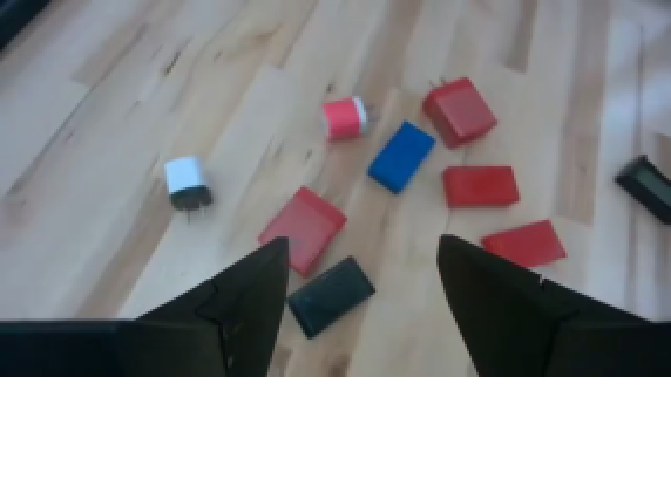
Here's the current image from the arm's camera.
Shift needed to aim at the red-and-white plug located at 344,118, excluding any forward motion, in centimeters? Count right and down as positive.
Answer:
(-0.5, -1.4)
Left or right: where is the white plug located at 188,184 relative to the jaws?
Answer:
left
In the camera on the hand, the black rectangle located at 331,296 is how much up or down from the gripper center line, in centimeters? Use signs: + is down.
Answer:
10.4
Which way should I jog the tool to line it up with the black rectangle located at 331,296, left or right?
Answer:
left
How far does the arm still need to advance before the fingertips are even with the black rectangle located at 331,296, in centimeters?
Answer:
11.4
